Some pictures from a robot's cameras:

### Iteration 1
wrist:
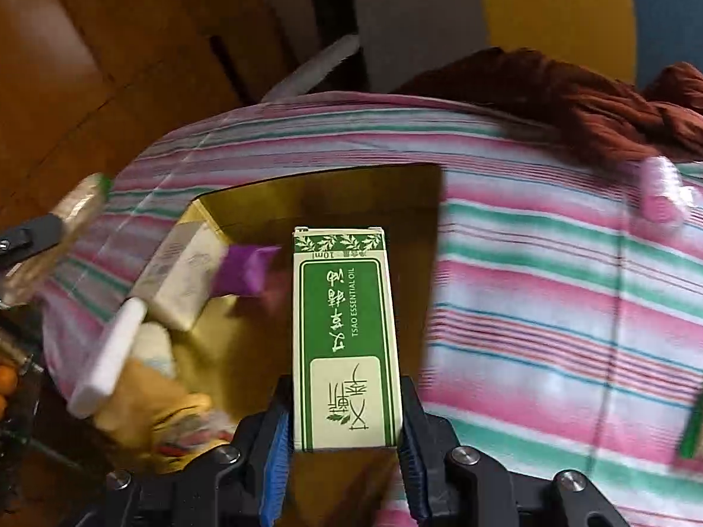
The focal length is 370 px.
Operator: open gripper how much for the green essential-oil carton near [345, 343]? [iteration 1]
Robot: 3.1 cm
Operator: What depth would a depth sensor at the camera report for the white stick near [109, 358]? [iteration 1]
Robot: 22.1 cm

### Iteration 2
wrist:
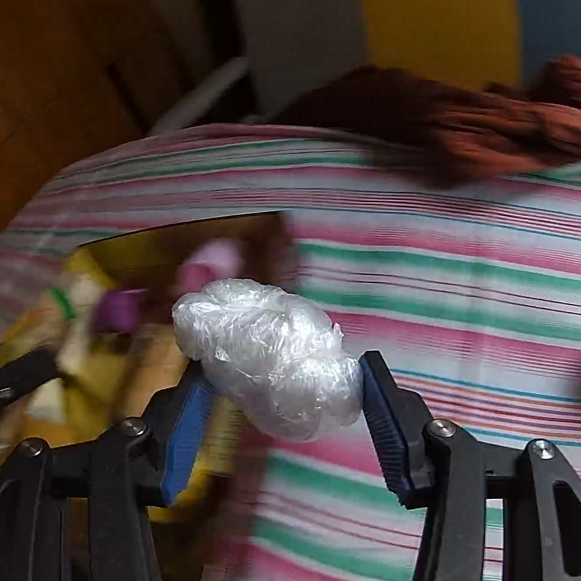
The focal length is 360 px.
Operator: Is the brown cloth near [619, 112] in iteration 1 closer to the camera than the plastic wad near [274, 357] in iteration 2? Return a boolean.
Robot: false
